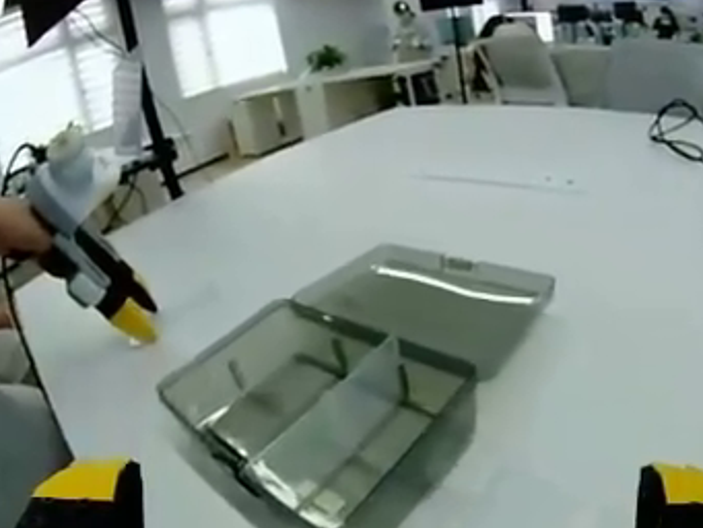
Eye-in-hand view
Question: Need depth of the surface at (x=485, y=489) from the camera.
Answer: Looks like 0.19 m.

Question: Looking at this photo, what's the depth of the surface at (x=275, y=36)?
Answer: Estimated at 5.01 m.

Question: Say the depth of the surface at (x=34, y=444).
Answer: That's 0.25 m.

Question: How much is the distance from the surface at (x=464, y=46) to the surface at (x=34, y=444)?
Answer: It's about 3.91 m.

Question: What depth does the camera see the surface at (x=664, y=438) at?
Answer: Close to 0.18 m.

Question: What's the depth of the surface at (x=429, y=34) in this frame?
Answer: 3.83 m, roughly.

